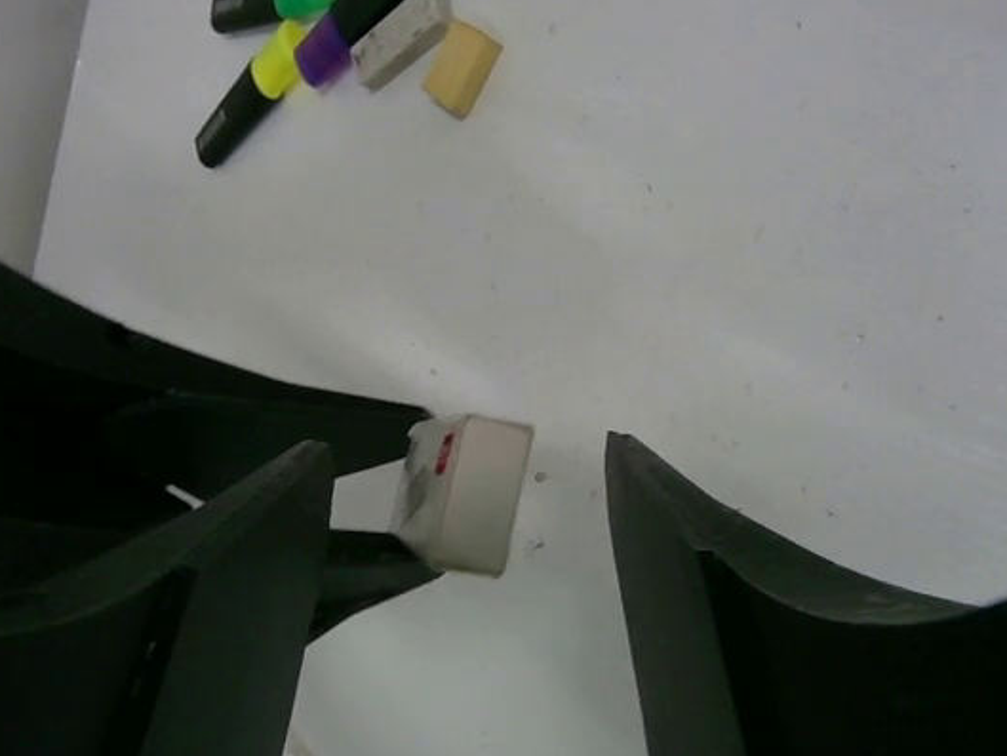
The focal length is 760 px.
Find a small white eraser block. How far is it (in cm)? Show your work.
Position in the image: (459, 494)
Edge pixels: (445, 567), (475, 416)
Span in the image = sqrt((475 - 445)^2 + (567 - 416)^2) = 154 px
Physical span ≈ 3.0 cm
Distance = focal length * physical span / span in the image = 760 * 3.0 / 154 = 14.8 cm
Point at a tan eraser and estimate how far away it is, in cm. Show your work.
Position in the image: (467, 56)
Edge pixels: (442, 105), (478, 31)
Span in the image = sqrt((478 - 442)^2 + (105 - 31)^2) = 82 px
Physical span ≈ 3.2 cm
Distance = focal length * physical span / span in the image = 760 * 3.2 / 82 = 29.7 cm
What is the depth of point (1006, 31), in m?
0.196
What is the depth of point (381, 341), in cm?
35.1
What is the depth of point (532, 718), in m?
0.295
